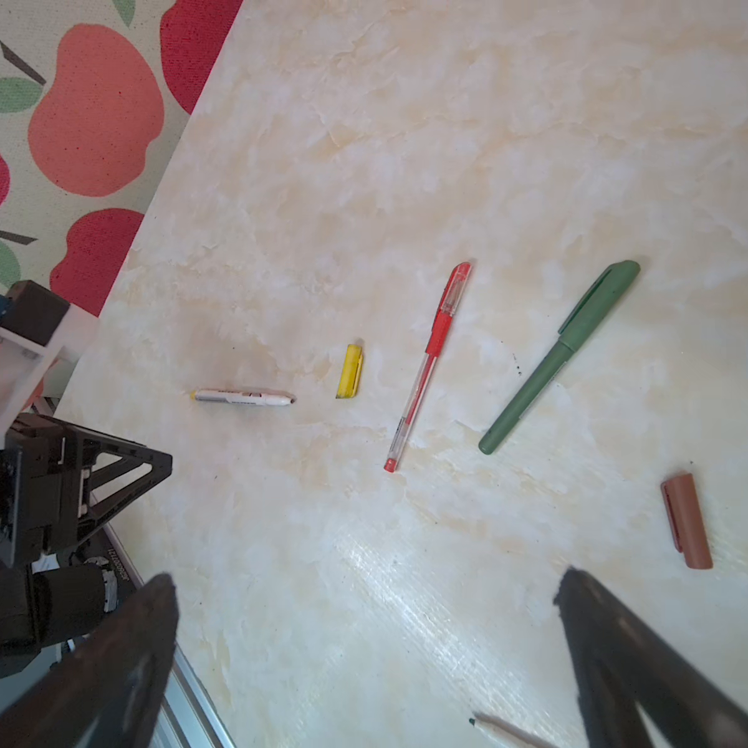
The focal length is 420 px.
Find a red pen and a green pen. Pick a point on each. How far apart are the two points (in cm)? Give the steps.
Red pen: pixel (428, 365), depth ≈ 30.6 cm
Green pen: pixel (556, 359), depth ≈ 25.8 cm
Gap across the image ≈ 7.2 cm
Depth gap = 30.6 - 25.8 = 4.8 cm
Distance = sqrt(gap across the image^2 + depth gap^2) = sqrt(7.2^2 + 4.8^2) = 8.7 cm
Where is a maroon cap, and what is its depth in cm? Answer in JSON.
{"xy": [687, 521], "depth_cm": 21.2}
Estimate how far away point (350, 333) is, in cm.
34.9
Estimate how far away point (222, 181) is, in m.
0.477
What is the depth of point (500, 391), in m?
0.279
